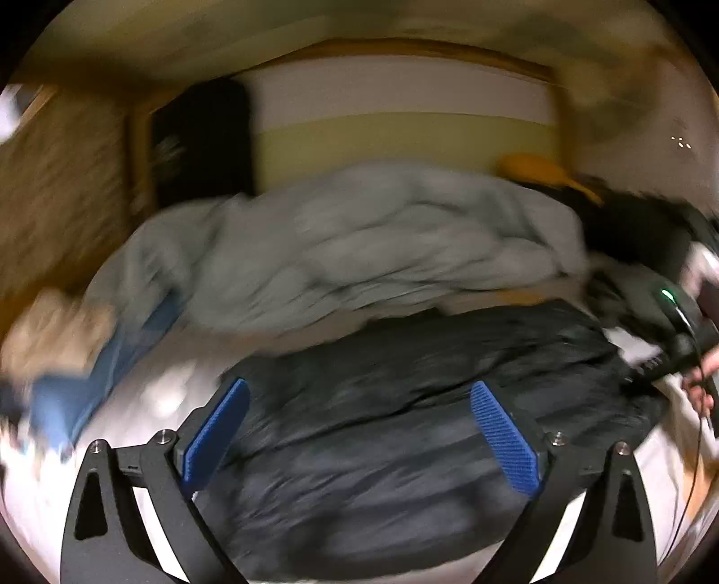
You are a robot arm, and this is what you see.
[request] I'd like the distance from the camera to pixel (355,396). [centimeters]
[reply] 29.7cm
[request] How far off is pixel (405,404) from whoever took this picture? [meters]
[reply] 0.287m
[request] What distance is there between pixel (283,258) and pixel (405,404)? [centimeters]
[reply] 44.3cm
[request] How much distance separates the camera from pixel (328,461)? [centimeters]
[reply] 24.3cm
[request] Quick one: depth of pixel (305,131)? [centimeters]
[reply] 95.1cm
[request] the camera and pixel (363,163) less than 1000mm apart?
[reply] Yes
